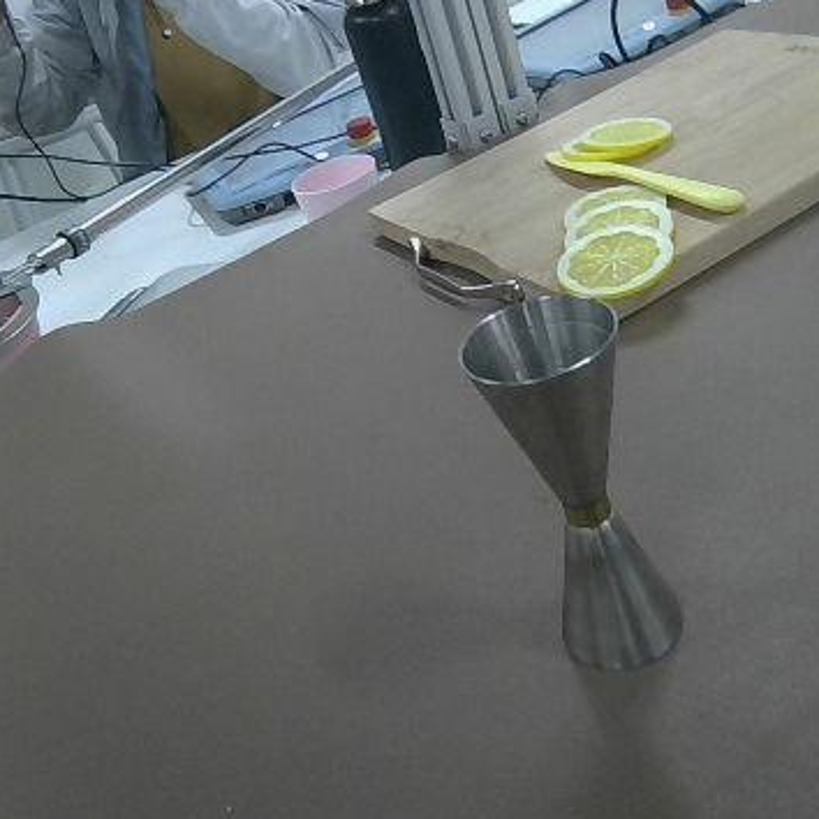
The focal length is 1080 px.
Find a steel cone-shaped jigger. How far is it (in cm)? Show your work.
Location: (542, 355)
Endpoints: (529, 299), (611, 667)
Span in pixels = √((611 - 529)² + (667 - 299)²) = 377 px
Actual span ≈ 12.3 cm
Depth = focal length · actual span / span in pixels = 1080 · 12.3 / 377 = 35.2 cm
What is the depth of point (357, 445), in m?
0.51
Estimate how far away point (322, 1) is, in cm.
141.1
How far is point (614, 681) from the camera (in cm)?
34.5
